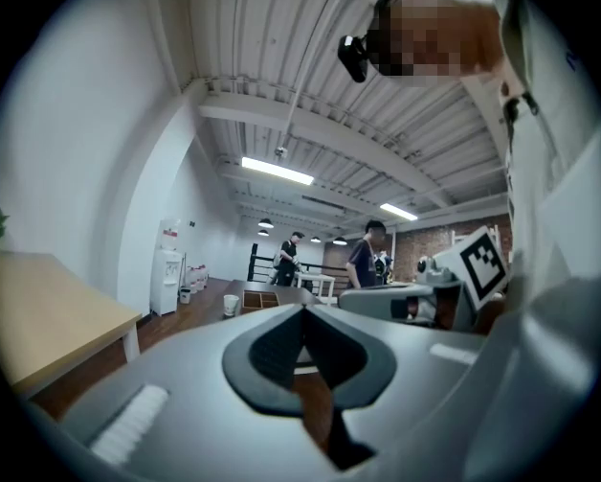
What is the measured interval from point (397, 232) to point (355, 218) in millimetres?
1553

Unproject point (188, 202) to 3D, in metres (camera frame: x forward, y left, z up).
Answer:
(2.064, 1.937, 0.651)

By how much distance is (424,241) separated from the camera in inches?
134.49

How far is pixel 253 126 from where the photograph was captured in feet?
6.10

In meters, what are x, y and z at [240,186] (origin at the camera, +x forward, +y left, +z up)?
(4.065, 1.834, 1.672)

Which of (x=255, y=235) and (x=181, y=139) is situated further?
(x=255, y=235)

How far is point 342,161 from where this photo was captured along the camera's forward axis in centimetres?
246.2

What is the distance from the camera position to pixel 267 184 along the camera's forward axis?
125.74 inches

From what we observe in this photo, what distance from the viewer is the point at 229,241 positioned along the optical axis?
179.97 inches

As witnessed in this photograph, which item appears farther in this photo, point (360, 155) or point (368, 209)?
point (368, 209)

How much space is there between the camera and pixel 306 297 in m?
1.32

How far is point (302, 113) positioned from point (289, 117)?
0.35 meters

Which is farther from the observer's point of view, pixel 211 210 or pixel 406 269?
pixel 406 269

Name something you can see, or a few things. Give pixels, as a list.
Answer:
- distant table [279, 294]

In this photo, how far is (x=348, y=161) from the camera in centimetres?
242.2

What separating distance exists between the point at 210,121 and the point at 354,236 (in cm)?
523.1

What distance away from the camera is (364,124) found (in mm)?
1517

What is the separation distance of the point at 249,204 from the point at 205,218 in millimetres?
1866
